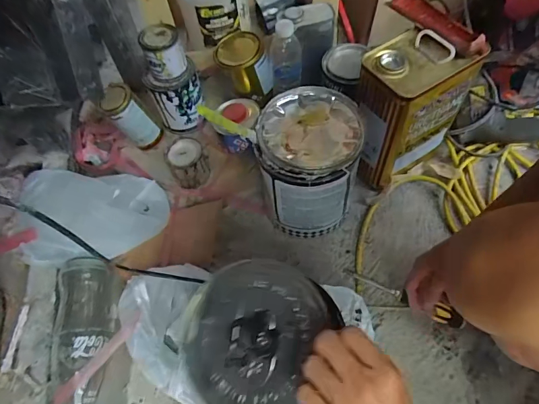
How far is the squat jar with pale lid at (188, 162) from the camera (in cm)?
74.6
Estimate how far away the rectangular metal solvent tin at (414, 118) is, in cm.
63.6
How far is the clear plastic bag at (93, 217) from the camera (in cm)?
67.5
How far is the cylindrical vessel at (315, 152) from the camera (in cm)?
63.1
